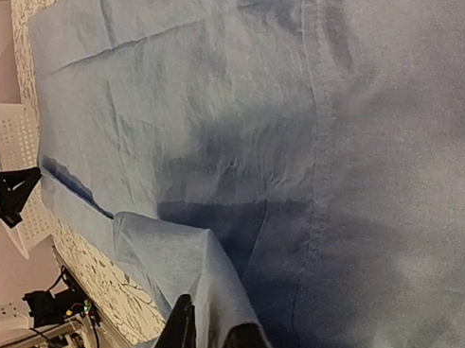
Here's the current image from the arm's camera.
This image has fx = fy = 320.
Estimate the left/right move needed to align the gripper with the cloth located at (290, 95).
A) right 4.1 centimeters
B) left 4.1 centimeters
A
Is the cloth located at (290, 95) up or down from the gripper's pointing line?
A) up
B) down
A
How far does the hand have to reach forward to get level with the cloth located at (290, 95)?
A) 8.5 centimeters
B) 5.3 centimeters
A
